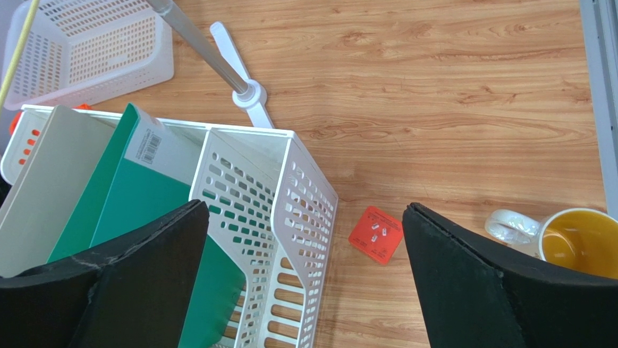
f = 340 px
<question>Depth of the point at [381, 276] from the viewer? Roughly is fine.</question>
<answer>Around 51 centimetres</answer>
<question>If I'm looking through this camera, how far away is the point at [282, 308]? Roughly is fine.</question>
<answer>Around 53 centimetres</answer>
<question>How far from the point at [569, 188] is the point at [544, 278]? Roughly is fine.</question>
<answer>Around 53 centimetres</answer>
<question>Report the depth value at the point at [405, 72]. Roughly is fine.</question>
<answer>Around 59 centimetres</answer>
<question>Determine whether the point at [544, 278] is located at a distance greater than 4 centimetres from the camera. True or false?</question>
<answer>True</answer>
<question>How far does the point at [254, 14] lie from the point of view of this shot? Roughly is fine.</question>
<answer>Around 69 centimetres</answer>
